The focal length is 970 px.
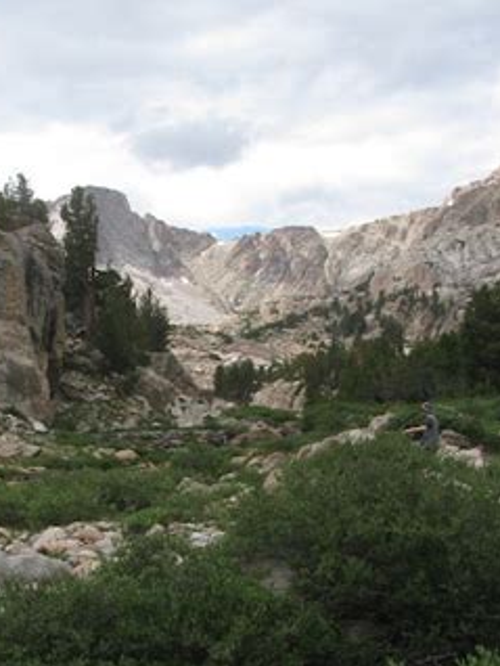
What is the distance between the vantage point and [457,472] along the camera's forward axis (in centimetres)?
1325

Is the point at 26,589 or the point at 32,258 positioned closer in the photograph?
the point at 26,589

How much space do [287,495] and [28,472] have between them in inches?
582

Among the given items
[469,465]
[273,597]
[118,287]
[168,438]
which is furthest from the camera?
[118,287]

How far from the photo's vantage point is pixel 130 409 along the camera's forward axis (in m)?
54.7

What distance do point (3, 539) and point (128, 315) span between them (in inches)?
1927

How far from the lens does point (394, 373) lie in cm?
6840

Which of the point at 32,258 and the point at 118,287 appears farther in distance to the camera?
the point at 118,287

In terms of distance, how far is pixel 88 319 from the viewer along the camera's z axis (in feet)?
209

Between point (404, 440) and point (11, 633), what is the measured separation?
715 centimetres

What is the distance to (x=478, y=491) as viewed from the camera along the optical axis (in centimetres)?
1222

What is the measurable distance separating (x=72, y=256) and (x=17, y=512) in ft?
148

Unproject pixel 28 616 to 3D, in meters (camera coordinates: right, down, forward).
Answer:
(-2.42, 3.09, 10.20)

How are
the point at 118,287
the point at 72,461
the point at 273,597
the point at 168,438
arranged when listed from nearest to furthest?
the point at 273,597
the point at 72,461
the point at 168,438
the point at 118,287

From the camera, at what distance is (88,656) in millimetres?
9798

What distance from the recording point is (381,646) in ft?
36.0

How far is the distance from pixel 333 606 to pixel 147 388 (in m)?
48.7

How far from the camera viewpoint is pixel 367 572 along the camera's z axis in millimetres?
11080

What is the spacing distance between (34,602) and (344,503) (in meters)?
3.98

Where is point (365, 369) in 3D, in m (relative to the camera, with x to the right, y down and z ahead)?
(8.93, 2.95, 77.17)

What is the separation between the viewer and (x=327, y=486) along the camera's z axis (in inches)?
488

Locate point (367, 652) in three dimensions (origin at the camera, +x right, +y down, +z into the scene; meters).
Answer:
(1.34, 3.61, 10.82)

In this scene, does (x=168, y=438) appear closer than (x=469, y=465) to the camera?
No
